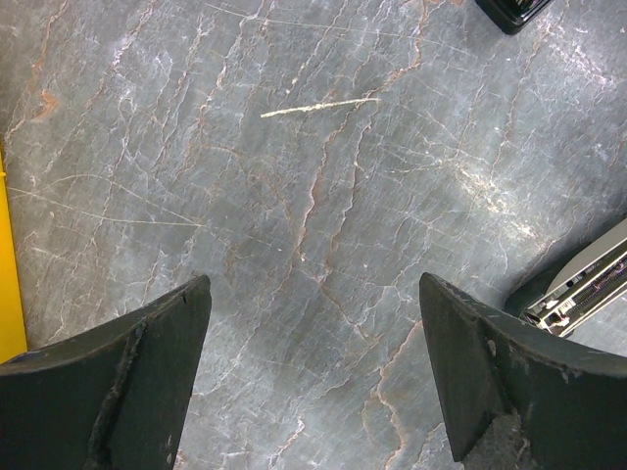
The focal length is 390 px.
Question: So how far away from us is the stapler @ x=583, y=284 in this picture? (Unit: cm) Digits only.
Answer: 19.3

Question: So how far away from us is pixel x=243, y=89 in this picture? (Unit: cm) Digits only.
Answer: 22.5

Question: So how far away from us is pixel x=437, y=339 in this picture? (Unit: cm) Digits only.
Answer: 12.7

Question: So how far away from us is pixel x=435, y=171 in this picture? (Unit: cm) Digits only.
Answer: 22.1

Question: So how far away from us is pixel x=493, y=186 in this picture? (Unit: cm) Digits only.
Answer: 21.9

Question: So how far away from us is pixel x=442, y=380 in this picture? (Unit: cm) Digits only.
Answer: 12.2

